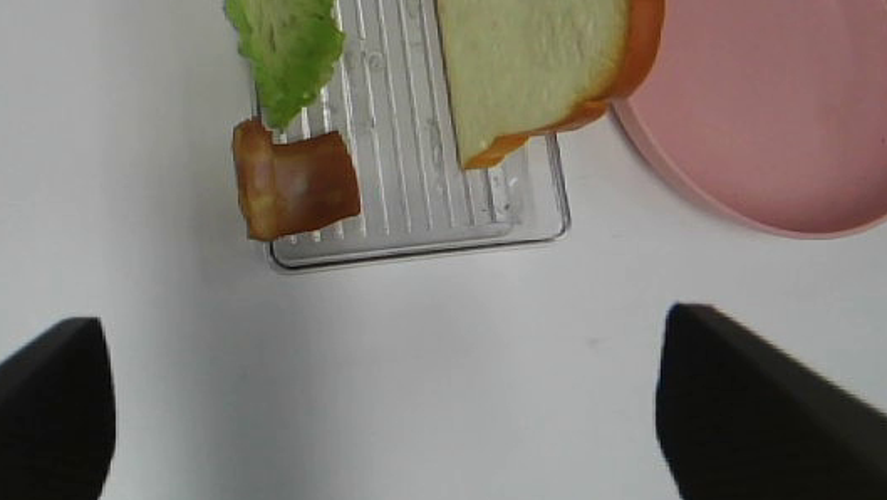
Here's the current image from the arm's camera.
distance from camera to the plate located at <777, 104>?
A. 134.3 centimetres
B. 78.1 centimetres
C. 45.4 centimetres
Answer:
C. 45.4 centimetres
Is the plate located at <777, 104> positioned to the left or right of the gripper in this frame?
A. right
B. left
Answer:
A. right
